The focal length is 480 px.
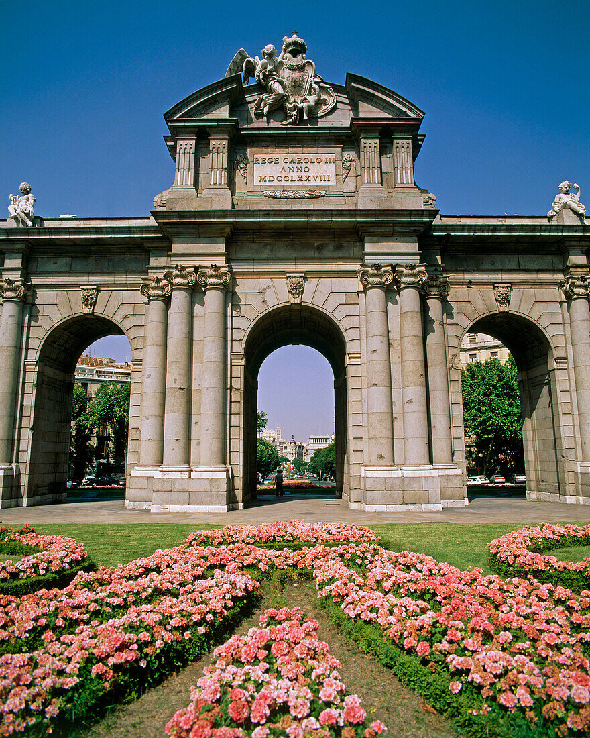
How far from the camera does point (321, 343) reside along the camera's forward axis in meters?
25.2

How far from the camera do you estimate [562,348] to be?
21.4m

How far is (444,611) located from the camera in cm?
661

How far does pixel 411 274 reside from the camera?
63.0 feet

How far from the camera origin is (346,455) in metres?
21.3

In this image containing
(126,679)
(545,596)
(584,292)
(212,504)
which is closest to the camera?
(126,679)

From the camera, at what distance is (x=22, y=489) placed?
20422 millimetres

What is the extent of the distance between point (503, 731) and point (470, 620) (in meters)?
2.07

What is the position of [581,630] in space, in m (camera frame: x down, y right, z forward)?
(3.50, 3.84, 6.41)

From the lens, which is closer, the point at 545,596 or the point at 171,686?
the point at 171,686

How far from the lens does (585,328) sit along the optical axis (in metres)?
20.9

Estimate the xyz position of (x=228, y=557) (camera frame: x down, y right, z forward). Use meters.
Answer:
(3.69, -1.29, 9.35)

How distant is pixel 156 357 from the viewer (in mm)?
20000

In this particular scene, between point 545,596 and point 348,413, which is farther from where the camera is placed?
point 348,413

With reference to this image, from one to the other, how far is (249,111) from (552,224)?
46.9ft

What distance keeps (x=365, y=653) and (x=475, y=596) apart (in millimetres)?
2025

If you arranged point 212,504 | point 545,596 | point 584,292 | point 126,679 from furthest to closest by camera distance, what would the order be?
point 584,292 → point 212,504 → point 545,596 → point 126,679

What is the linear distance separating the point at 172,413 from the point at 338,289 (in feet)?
27.5

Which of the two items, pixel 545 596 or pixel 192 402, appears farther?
pixel 192 402

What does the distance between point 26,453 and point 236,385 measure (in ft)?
31.9

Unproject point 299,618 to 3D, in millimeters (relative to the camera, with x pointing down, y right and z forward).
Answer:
(3501, 61, 6711)

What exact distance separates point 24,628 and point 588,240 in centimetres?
2416

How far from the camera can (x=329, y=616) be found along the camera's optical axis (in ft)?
24.6
